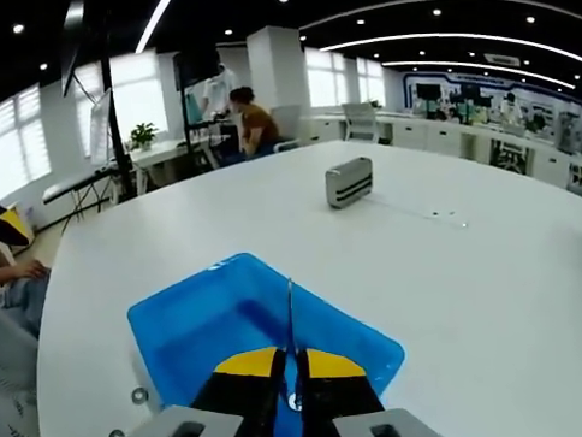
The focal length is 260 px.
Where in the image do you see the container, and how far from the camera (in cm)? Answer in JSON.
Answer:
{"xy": [195, 322], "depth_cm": 20.1}

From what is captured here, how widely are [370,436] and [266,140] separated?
2.160 meters

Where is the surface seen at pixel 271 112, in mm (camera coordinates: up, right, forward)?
(969, -179, 2181)

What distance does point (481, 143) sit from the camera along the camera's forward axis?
9.322 ft

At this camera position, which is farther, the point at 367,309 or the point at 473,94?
the point at 473,94

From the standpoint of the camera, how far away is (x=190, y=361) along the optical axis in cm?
17.0

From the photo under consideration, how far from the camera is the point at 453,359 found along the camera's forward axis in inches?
5.82

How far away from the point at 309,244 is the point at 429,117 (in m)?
5.087

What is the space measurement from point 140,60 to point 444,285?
4652 mm

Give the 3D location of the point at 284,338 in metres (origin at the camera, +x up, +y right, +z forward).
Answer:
(-0.097, -0.005, 0.190)

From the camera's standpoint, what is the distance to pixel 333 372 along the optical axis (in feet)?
0.254

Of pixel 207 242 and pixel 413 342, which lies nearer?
pixel 413 342

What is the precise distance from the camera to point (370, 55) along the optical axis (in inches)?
200.46

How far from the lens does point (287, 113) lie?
2.153m

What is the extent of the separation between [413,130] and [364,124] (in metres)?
0.566

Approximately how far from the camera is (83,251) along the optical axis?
367 mm

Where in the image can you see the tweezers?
(289, 309)

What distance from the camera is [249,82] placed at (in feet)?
13.894
